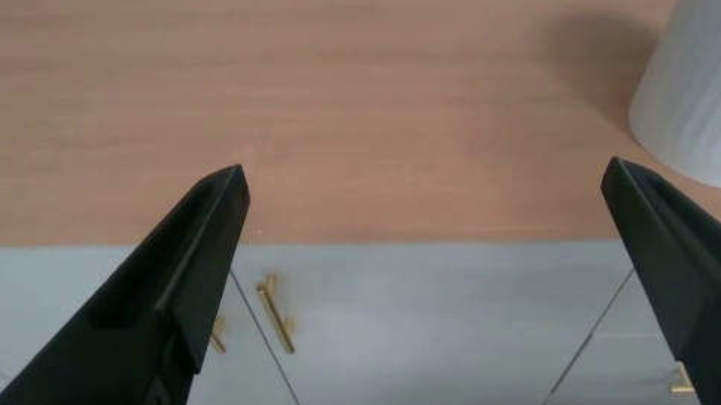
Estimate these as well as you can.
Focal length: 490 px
What's the distance from my viewpoint to the point at [291, 43]? (in cm) No need to be exact. Leave out the unit.
63

Give me the depth of the point at [78, 90]. (in cm) No need to be exact. Leave out the unit.
59

I'd like to know how much farther the point at [687, 61] is than the point at [681, 307] from where the camera is. (in cm) No need to be exact. Leave out the unit.
30

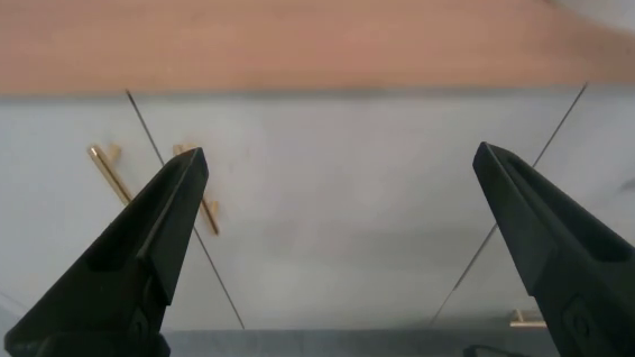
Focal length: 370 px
What's the distance from my viewpoint to the point at [436, 164]? (in cm) No need to be exact. Leave out the unit.
38

Give me the depth of the point at [98, 146]. (in cm) No need to be exact. Leave out the unit.
36

I'd like to know how much farther the point at [227, 35] is than the point at [543, 223] from where the camera is. (in cm) No need to be exact. Leave out the unit.
24

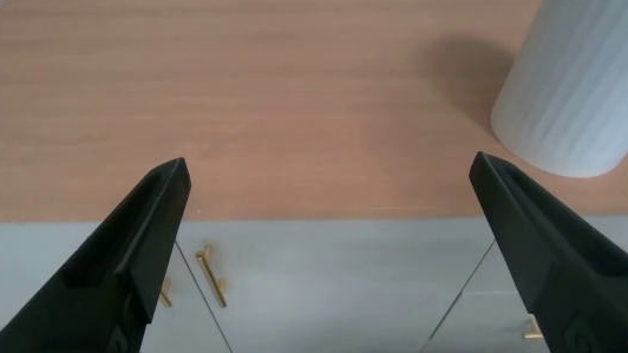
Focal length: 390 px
What's the distance from my viewpoint to the point at [270, 37]? (in cm) No need to be exact. Leave out the unit.
68

Give me the depth of the point at [96, 187]. (in cm) No need to be exact. Leave out the unit.
44

